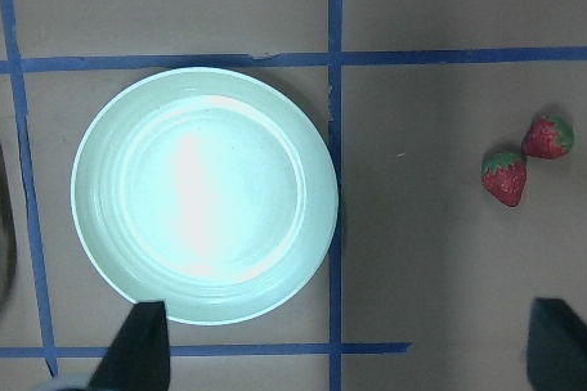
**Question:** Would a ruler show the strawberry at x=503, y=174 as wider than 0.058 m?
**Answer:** No

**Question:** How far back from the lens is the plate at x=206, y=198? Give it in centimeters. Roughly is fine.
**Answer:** About 47 cm from the camera.

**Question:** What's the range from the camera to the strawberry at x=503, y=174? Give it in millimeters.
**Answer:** About 438 mm from the camera.

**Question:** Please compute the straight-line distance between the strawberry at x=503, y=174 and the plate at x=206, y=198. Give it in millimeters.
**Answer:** Looks like 223 mm.

